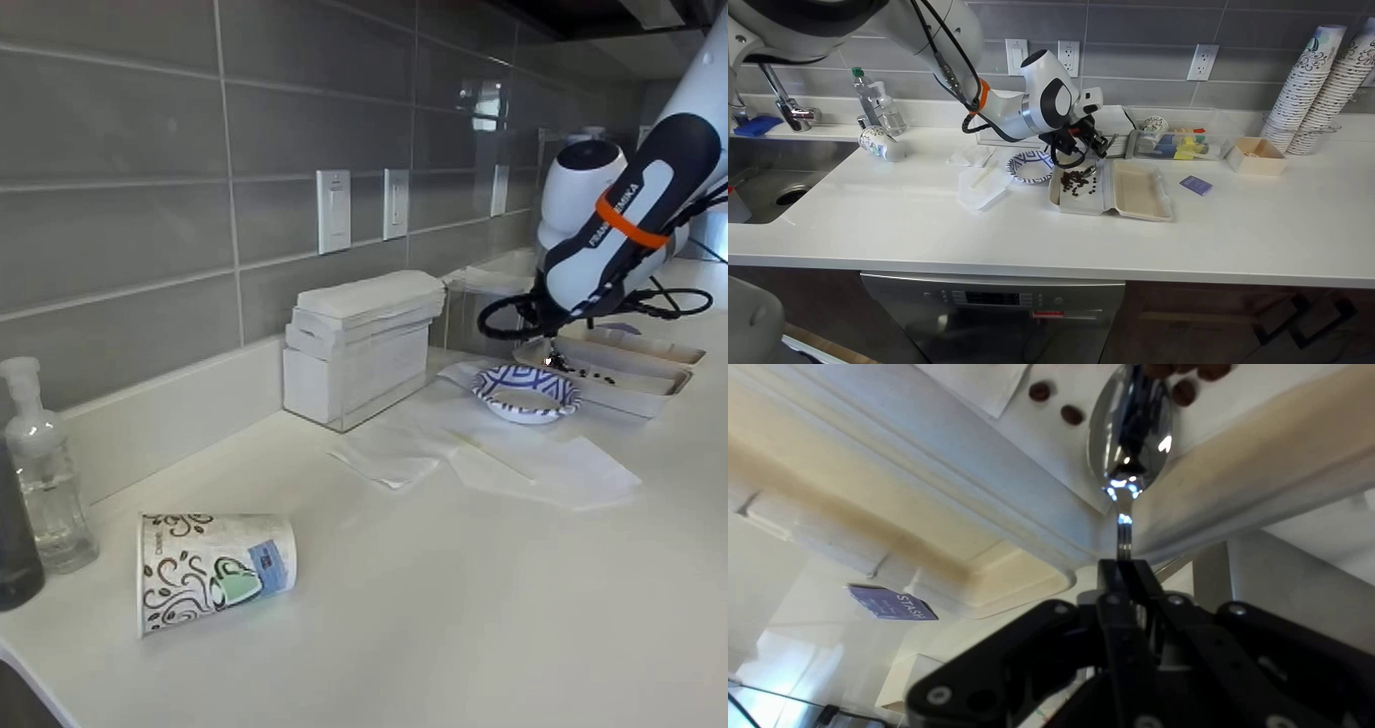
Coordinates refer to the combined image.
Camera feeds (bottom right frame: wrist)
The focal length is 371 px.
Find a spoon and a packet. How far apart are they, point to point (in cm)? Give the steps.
Spoon: pixel (1129, 440), depth ~ 15.4 cm
Packet: pixel (892, 603), depth ~ 38.8 cm
Difference in the image plane ~ 22.6 cm
Depth difference = 38.8 - 15.4 = 23.4 cm
Total distance = sqrt(difference in the image plane**2 + depth difference**2) = sqrt(22.6**2 + 23.4**2) = 32.5 cm
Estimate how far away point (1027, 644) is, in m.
0.102
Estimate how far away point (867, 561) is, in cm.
29.1
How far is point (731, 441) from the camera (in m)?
0.237
